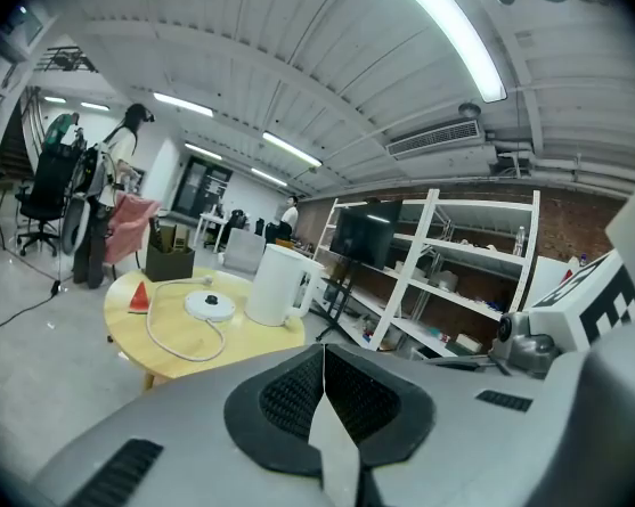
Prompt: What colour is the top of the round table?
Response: Pale yellow

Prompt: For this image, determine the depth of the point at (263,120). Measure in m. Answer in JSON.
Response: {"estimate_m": 2.84}

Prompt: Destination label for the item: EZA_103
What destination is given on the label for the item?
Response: EZA_103

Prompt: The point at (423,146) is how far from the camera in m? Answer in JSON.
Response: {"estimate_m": 1.71}

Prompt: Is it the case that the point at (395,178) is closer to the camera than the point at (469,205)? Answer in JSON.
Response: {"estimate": false}

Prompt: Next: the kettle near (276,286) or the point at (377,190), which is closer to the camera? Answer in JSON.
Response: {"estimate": "kettle near (276,286)"}

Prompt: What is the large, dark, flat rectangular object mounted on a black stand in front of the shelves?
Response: It is a display screen, such as a television or monitor.

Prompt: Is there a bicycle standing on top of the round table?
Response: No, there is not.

